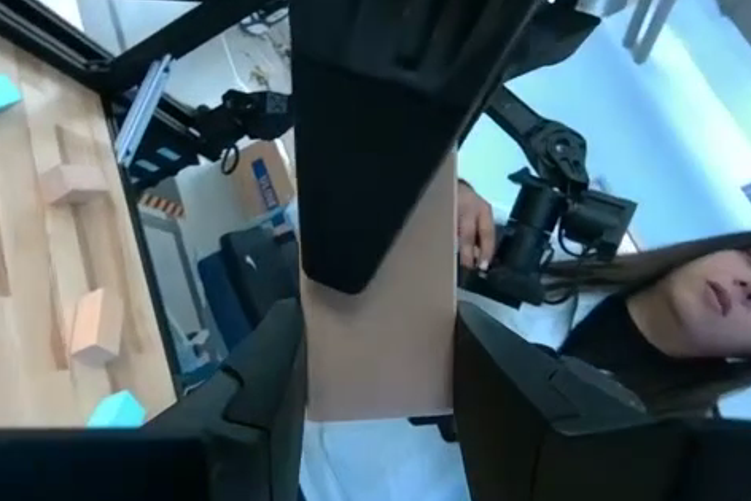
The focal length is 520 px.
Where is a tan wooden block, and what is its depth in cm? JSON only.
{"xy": [97, 323], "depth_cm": 45.5}
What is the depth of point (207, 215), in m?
2.935
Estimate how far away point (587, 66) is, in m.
3.230
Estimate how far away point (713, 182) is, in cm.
295.7
